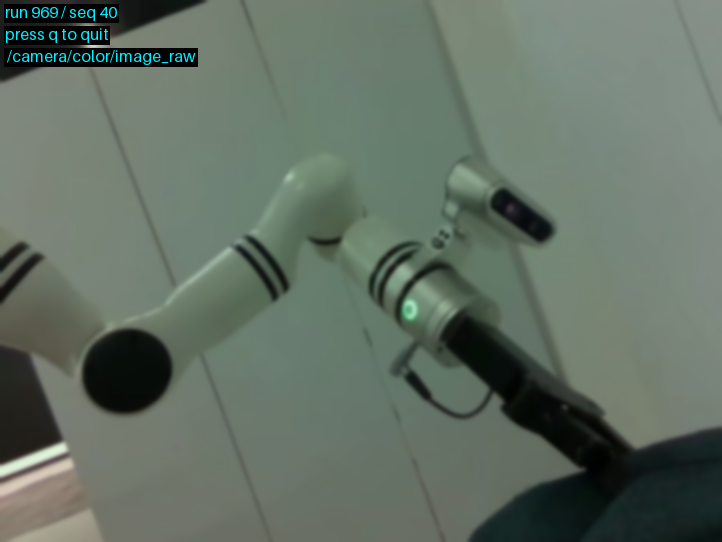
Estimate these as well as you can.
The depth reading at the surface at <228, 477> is 1.48 m.
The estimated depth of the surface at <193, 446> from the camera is 1.49 m.
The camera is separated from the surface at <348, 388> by 1.45 m.
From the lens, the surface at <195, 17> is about 1.46 m away.
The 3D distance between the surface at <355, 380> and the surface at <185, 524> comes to 0.49 m.
